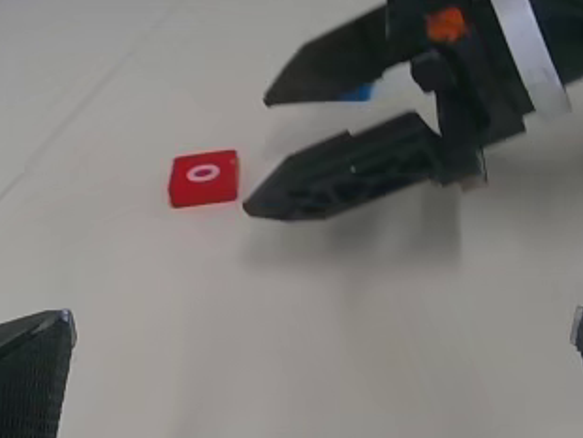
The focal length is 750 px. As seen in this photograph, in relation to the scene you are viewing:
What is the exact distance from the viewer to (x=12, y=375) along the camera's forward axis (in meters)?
0.079

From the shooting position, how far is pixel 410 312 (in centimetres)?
25.8

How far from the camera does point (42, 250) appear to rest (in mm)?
328

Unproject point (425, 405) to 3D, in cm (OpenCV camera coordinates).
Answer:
(4.1, 5.8, 22.6)

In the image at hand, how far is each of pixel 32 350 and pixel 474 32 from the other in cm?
19.1

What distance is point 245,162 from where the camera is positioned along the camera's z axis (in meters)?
0.369

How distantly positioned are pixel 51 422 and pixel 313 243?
211mm

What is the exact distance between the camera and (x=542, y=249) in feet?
0.906

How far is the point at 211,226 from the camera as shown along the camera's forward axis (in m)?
0.322

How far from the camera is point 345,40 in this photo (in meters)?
0.297

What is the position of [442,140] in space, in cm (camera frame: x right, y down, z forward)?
(5.1, -2.6, 25.3)

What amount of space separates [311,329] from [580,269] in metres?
0.098

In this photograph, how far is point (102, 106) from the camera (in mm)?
446

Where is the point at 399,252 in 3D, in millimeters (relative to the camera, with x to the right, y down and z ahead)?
(41, 13, 285)

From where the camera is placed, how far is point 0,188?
0.382 m

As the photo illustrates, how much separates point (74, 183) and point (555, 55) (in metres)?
0.239
